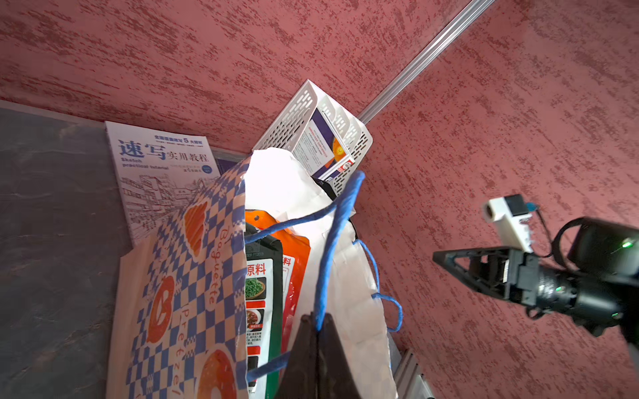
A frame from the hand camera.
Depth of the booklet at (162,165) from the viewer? Approximately 17.8 in.
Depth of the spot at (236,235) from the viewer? Approximately 6.8 in.
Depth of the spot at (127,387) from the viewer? Approximately 9.0 in.
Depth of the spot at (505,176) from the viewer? Approximately 24.6 in.
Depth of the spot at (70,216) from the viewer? Approximately 12.6 in.
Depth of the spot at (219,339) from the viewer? Approximately 6.1 in.
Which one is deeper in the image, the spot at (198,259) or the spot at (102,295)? The spot at (102,295).
